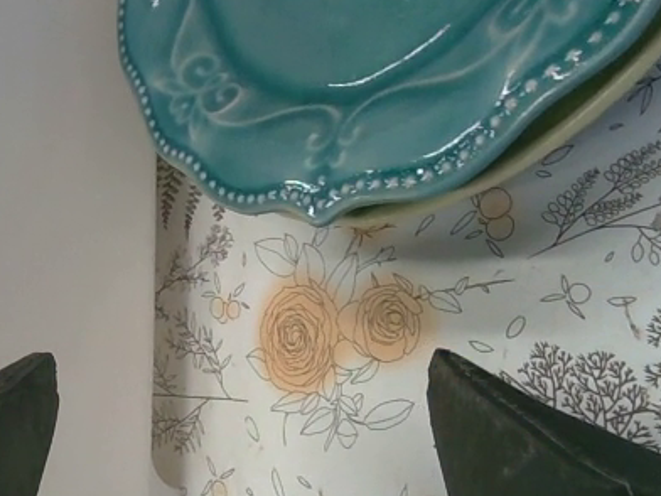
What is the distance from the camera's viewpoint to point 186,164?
205 mm

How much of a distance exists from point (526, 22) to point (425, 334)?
0.347ft

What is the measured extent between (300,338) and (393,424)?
0.05 meters

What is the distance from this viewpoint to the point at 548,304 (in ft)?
0.63

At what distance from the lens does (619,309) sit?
0.18 metres

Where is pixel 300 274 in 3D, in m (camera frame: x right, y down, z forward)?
(-0.012, 0.010, 0.253)

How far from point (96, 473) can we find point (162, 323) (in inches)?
3.41

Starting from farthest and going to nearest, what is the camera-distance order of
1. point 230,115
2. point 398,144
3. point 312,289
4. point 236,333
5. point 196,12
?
point 236,333, point 312,289, point 196,12, point 230,115, point 398,144

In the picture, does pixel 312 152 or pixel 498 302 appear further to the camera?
pixel 498 302

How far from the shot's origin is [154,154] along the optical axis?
0.28 metres

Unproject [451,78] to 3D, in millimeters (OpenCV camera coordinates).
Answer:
(26, -37, 153)

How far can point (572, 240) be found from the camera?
0.19 metres

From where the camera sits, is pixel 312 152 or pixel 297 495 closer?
pixel 312 152

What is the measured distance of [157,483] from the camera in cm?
26.3

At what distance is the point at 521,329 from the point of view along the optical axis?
0.20 m

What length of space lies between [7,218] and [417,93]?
0.475 feet

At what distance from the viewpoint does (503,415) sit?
10.7cm

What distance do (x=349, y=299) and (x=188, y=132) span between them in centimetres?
8.1

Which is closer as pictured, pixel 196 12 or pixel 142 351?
pixel 196 12

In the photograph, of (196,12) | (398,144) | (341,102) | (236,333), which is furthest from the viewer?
(236,333)

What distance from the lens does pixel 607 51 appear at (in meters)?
0.13

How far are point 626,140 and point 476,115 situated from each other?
0.06 metres

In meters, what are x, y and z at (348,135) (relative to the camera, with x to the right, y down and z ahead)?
(0.004, -0.028, 0.171)
